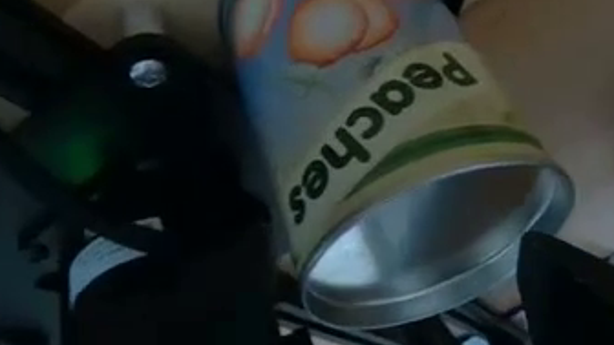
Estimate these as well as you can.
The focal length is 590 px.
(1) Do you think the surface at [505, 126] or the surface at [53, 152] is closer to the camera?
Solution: Going with the surface at [505, 126].
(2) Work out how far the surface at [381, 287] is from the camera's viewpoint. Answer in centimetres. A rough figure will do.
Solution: It's about 16 cm away.
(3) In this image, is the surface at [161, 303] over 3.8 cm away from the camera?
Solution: Yes.
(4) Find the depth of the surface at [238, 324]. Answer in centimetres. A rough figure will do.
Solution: Estimated at 8 cm.
